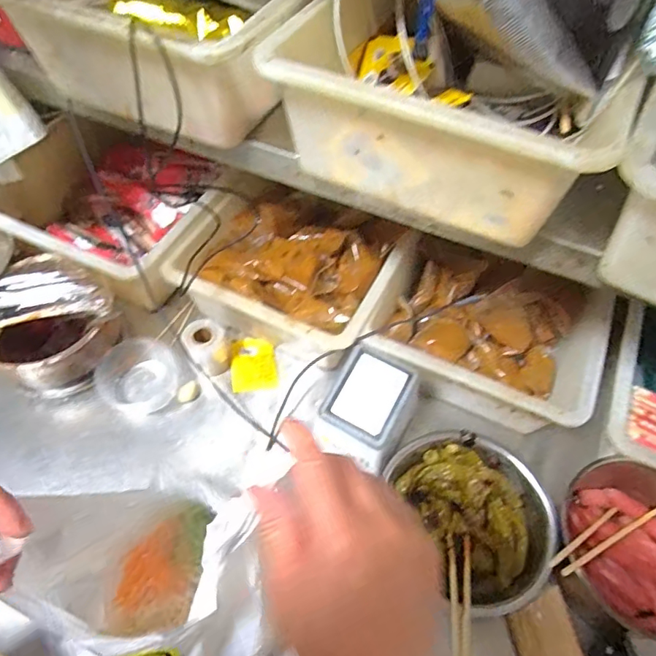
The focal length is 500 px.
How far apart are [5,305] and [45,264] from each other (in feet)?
0.246

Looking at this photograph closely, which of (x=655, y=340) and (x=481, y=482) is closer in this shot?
(x=481, y=482)

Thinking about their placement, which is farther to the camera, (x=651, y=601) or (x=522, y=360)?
(x=522, y=360)

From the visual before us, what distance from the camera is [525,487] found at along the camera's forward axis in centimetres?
56.3

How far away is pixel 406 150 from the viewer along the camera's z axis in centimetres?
39.5

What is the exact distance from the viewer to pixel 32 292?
2.081 feet

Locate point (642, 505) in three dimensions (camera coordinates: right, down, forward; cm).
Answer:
(36.2, 20.4, 57.0)

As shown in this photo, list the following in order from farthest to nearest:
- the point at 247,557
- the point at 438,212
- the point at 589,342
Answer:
the point at 589,342
the point at 438,212
the point at 247,557

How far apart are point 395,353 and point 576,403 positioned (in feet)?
0.681

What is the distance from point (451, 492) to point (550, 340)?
27.3 centimetres

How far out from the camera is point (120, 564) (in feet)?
1.532

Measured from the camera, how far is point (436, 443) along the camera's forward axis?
578mm

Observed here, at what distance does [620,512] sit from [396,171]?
1.525ft

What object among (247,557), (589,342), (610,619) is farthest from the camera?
(589,342)

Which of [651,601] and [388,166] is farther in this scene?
[651,601]

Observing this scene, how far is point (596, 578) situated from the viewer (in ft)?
1.773

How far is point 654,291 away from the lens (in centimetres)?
38.2

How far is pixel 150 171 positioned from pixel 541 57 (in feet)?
2.246

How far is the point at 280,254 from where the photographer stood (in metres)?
0.650

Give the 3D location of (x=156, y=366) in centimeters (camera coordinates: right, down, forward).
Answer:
(-23.8, 5.3, 68.9)

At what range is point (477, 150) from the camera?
0.349 meters

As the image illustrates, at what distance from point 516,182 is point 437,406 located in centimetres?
36.8

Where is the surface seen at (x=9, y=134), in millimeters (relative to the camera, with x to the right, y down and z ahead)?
(-378, -230, 589)
